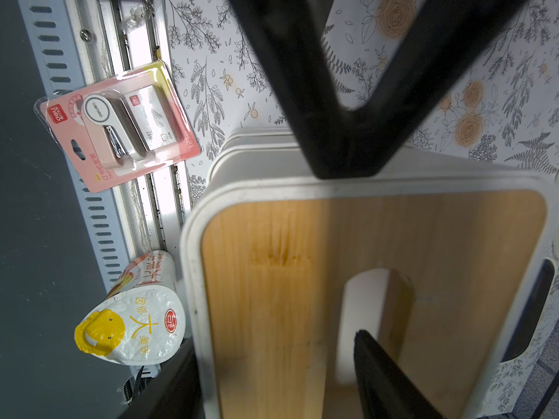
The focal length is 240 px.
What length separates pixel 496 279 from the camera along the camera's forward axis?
0.09 metres

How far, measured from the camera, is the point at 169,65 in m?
0.25

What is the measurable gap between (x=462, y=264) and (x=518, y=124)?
396mm

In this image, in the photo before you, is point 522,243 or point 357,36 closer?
point 522,243

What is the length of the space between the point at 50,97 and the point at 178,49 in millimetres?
143

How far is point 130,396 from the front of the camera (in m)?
0.39

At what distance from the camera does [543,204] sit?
0.08m

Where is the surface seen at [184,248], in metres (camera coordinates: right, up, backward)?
(-0.025, -0.009, -0.061)

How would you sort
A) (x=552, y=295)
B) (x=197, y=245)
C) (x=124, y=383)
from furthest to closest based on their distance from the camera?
(x=552, y=295) > (x=124, y=383) > (x=197, y=245)

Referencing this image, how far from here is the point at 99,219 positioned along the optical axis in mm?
293

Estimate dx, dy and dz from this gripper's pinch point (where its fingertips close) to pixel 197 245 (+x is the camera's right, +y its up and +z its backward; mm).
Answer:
(-21, 42, 34)

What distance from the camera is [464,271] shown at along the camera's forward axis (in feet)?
0.28

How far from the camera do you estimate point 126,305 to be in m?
0.23

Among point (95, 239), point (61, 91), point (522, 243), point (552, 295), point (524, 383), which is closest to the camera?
point (522, 243)

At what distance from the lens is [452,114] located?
0.32 meters

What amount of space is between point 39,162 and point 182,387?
0.32 metres

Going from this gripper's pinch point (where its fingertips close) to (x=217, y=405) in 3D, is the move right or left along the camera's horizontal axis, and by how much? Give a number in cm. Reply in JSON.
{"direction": "left", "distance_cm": 2.2}

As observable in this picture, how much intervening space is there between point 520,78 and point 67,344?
0.72m

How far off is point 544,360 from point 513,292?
784 millimetres

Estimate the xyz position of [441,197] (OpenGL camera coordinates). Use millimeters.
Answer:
(50, 3, -73)

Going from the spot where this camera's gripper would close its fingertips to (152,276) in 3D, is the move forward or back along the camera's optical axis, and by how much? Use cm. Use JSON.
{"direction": "forward", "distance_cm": 15.7}

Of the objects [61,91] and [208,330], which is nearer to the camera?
[208,330]

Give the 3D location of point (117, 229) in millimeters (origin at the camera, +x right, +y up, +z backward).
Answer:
(-209, -24, -300)

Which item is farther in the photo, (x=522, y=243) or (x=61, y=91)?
(x=61, y=91)

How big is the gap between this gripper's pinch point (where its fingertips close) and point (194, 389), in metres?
0.03

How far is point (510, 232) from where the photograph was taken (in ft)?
0.27
